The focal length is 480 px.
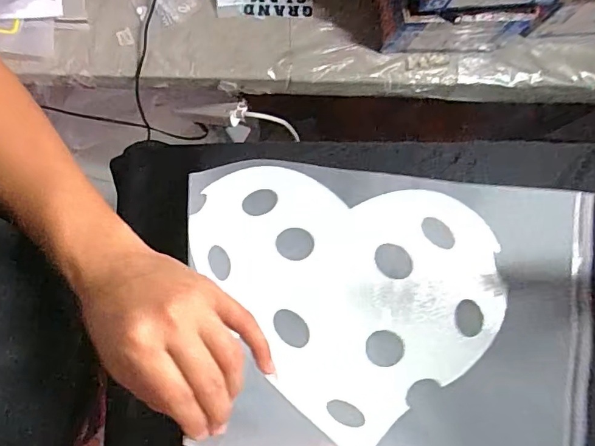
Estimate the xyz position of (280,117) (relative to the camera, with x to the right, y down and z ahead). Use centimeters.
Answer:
(-2.9, -15.1, 69.6)

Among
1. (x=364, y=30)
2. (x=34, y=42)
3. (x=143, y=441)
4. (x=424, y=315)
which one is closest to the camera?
(x=143, y=441)

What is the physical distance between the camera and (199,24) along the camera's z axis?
61.7 centimetres

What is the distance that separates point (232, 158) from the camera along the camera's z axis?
0.45 m

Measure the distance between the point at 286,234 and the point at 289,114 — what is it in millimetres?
291

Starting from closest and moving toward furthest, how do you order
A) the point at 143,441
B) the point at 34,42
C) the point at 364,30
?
the point at 143,441
the point at 34,42
the point at 364,30

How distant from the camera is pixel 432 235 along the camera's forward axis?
1.571 ft

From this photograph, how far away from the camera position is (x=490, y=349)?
476 mm

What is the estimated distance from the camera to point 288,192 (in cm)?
46.4

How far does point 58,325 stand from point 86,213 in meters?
0.09

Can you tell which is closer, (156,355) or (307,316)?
(156,355)

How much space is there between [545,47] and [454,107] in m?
0.13

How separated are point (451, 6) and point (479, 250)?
28.4 cm

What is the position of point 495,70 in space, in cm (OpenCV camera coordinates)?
(24.6, -19.6, 67.8)

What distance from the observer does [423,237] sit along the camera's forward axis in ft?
1.57

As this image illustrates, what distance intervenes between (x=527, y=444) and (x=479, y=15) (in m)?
0.45

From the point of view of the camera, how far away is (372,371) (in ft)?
1.43

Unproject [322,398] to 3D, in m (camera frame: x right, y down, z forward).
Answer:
(0.017, 0.140, 0.396)

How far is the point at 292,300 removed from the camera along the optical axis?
428 mm

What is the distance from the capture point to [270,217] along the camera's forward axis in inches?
17.76

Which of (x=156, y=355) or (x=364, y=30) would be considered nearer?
(x=156, y=355)

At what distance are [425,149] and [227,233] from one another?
0.683 ft
